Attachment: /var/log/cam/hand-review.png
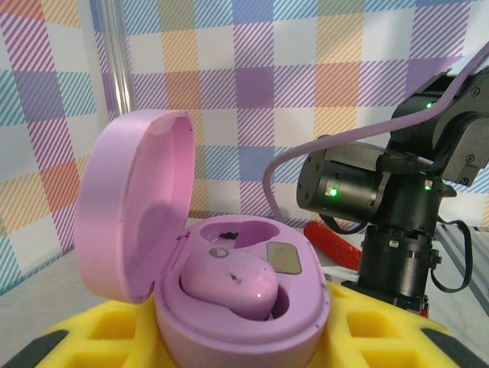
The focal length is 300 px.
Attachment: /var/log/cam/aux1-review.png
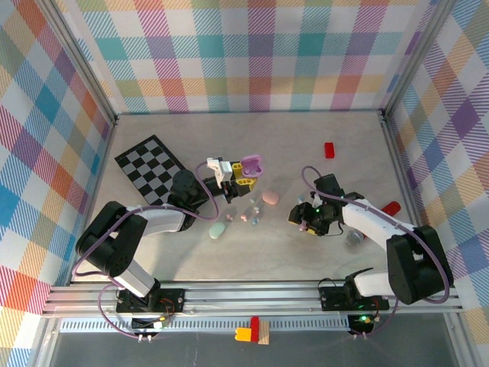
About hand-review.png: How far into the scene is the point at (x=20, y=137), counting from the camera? About 20.7 inches.
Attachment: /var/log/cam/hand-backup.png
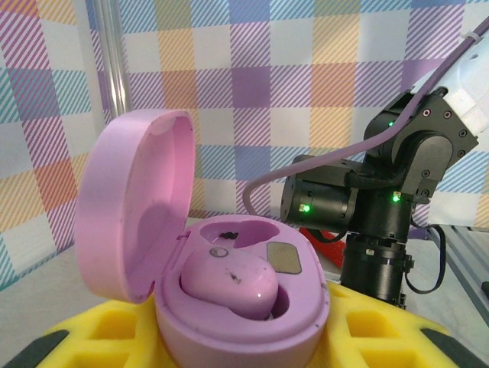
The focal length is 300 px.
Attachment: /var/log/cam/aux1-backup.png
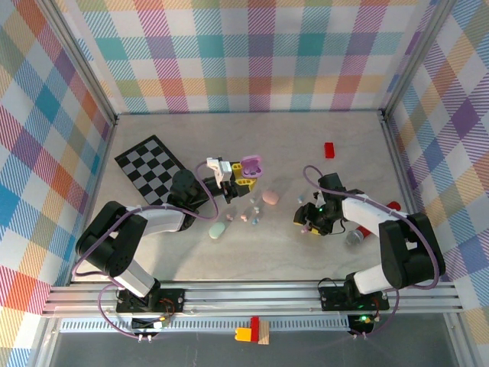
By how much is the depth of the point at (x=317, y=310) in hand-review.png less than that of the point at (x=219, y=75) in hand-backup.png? 24.2 inches.
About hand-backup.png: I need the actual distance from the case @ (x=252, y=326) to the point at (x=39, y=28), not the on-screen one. About 27.6 inches.
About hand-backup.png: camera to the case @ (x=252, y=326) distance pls About 2.1 inches.
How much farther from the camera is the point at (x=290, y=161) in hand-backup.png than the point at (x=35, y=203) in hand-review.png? 5.8 inches.
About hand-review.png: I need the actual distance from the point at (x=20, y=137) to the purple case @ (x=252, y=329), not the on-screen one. About 24.3 inches.
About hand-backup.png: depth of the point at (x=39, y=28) About 21.8 inches.
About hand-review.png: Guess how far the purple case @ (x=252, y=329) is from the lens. About 2.5 inches.
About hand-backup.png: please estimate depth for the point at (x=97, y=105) About 27.9 inches.
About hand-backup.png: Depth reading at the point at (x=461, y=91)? About 9.3 inches.
